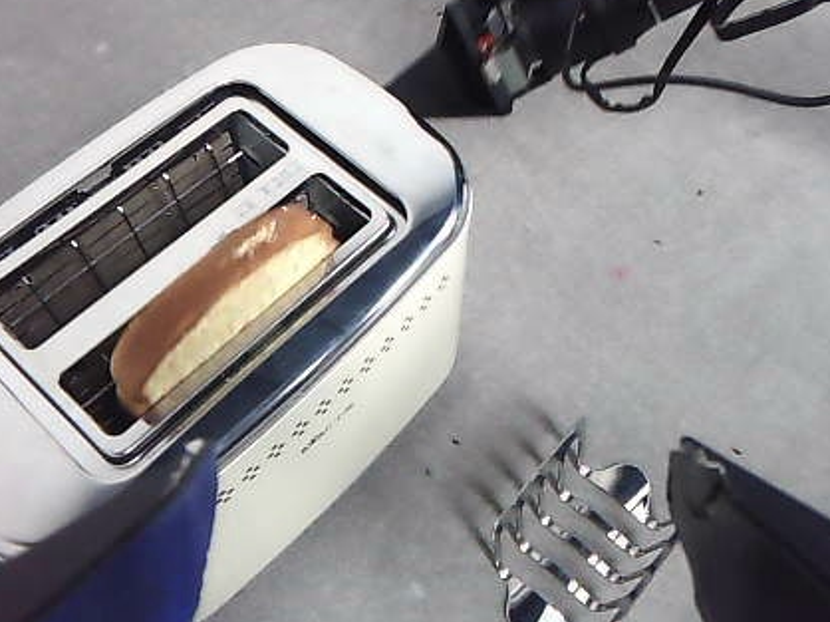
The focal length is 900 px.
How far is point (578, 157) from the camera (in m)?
0.629
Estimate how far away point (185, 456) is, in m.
0.124
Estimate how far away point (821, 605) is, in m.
0.090
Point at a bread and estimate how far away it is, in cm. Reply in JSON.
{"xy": [239, 279], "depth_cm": 32.5}
